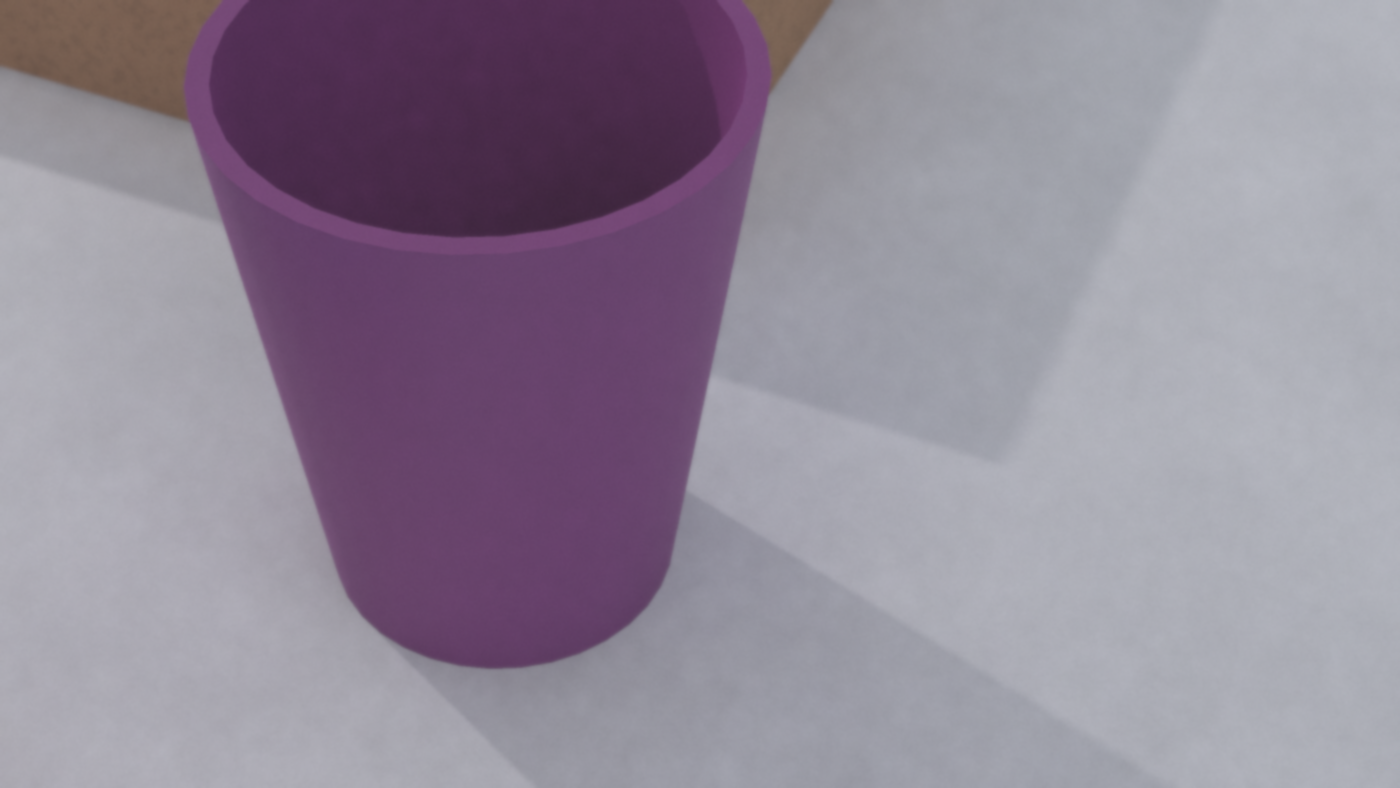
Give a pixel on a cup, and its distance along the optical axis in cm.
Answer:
(496,357), 27.3 cm

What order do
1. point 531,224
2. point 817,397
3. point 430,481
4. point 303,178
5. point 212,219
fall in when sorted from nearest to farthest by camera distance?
point 430,481, point 303,178, point 531,224, point 817,397, point 212,219

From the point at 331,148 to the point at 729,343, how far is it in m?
0.085

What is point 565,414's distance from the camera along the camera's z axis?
0.931ft

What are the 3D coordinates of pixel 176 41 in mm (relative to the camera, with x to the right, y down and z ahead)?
(-91, -61, 401)

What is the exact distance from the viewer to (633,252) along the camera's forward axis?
0.267 m

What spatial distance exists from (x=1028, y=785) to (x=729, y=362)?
0.092 m

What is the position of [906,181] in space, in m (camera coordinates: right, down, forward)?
(0.036, -0.037, 0.407)

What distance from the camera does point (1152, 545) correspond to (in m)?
0.345

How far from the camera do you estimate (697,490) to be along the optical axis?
0.351 metres

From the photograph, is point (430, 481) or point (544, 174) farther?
point (544, 174)

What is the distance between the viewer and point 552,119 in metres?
0.325

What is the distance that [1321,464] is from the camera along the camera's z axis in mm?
359

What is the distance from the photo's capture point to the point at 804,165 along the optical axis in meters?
0.409

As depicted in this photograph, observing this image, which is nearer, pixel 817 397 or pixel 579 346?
pixel 579 346

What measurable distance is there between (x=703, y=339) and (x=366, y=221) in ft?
0.194

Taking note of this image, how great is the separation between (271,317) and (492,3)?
59mm

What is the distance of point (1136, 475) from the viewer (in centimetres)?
35.6
